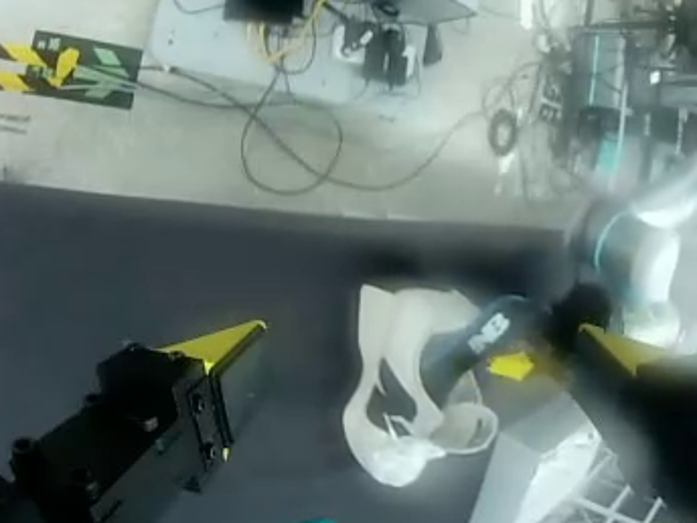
measured depth of point x=244, y=477 (cm)	42
distance camera to point x=122, y=90 (cm)	87
farther one between point x=562, y=211 and point x=612, y=515	point x=612, y=515
3D distance between point x=562, y=211 and point x=612, y=515 (cm)	353
estimated 3D distance, point x=339, y=497 to point x=244, y=477 (cm)	16
point x=412, y=246 distance to camera (cm)	47
distance from camera to point x=339, y=497 (cm)	51
Euclidean point x=412, y=246–point x=148, y=226 (cm)	28
